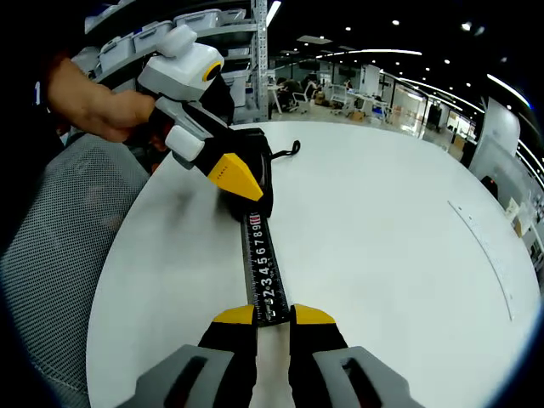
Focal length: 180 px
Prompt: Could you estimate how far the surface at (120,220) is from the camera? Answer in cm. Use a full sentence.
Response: Along the camera's viewing axis, the surface at (120,220) is 21.8 centimeters out.

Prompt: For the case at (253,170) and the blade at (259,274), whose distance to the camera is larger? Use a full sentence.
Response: Comparing the case at (253,170) with the blade at (259,274), the object at greater depth is the case.

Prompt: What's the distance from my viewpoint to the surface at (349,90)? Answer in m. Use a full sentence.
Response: The distance between the lens and the surface at (349,90) is 3.764 meters.

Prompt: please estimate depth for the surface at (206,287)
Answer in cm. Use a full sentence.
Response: In camera coordinates, the surface at (206,287) has a depth of 14.2 centimeters.

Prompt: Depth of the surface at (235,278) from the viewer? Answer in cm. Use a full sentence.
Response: The estimated depth of the surface at (235,278) from the camera is 15.1 centimeters.

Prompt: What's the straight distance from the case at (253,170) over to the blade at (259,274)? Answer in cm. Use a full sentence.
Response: The distance from the case at (253,170) to the blade at (259,274) is 10.2 centimeters.

